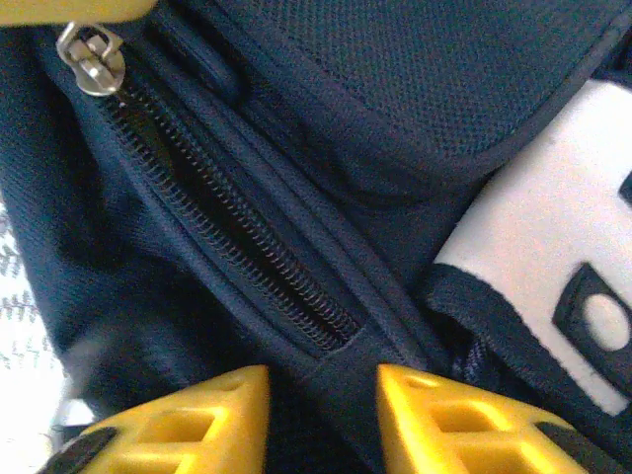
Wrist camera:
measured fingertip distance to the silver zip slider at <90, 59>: 3.3 inches
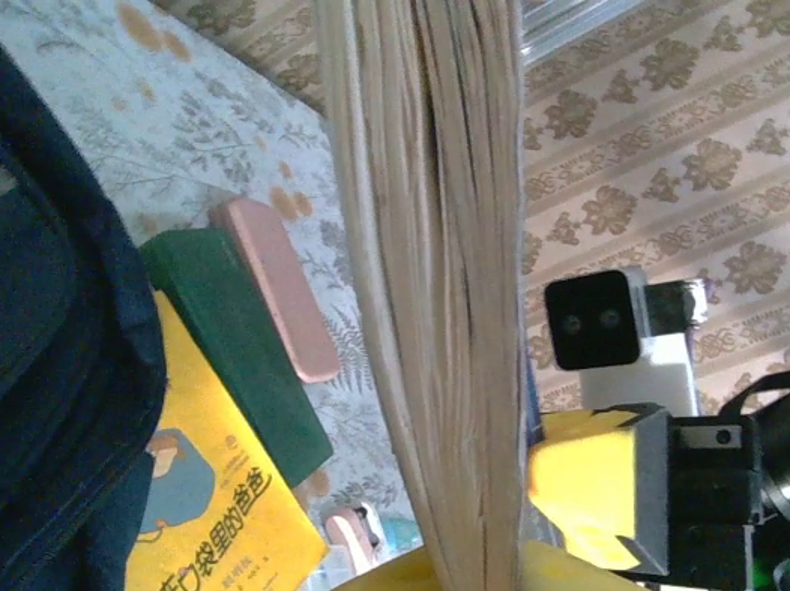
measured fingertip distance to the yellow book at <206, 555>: 11.7 inches
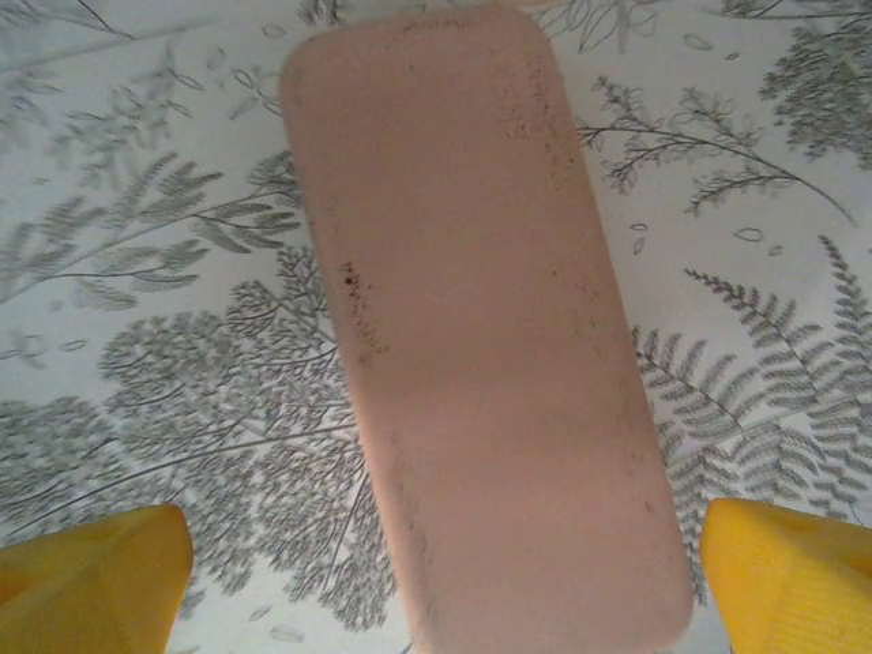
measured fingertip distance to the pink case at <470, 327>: 1.8 inches
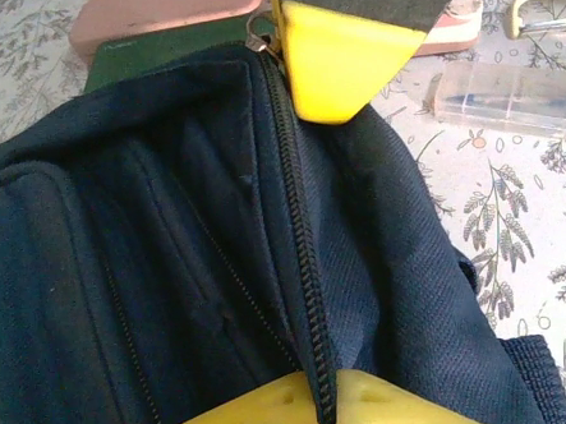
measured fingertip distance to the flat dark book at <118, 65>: 13.9 inches
